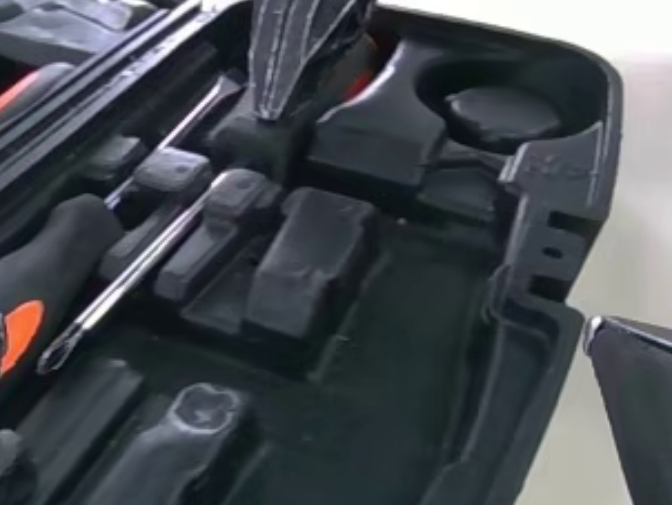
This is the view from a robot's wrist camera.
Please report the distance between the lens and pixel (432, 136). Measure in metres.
0.259
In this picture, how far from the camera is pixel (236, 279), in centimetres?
21.2
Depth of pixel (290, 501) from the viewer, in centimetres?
16.8
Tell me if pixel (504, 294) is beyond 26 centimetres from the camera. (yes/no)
no
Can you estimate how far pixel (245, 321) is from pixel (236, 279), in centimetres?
1.8
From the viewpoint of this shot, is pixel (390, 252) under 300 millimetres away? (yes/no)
yes
